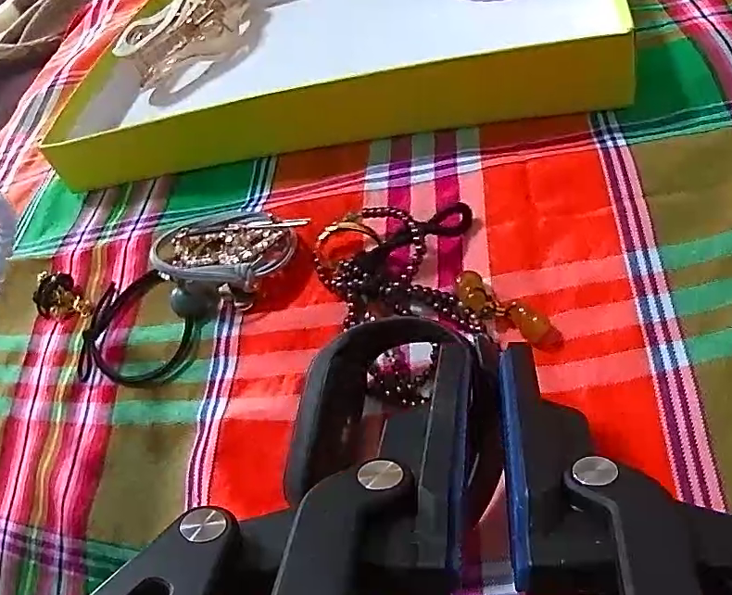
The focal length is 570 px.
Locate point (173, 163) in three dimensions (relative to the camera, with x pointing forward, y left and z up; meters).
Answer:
(0.245, 0.089, 0.057)

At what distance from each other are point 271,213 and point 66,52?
36.2cm

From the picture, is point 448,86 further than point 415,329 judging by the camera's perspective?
Yes

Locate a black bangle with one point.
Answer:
(345, 392)

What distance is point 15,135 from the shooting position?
1.152 ft

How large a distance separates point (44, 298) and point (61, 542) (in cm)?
10.8

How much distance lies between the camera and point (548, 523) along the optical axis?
0.238 ft

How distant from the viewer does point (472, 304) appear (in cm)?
16.5

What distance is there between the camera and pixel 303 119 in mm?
214

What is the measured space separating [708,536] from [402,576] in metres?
0.042

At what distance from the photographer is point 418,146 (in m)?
0.210

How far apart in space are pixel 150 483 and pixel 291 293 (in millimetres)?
81

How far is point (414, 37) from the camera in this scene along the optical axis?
25.0cm

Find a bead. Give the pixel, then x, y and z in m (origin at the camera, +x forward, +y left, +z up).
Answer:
(148,337), at (0.205, 0.082, -0.017)

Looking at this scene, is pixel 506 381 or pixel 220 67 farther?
pixel 220 67

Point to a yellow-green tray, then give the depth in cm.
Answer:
(334,119), 21.2 cm

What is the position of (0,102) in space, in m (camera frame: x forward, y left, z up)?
(0.499, 0.407, 0.186)

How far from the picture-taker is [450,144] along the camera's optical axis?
0.673 feet

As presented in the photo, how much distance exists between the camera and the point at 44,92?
1.203 ft

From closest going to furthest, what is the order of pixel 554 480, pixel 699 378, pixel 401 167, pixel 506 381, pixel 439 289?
pixel 554 480, pixel 506 381, pixel 699 378, pixel 439 289, pixel 401 167
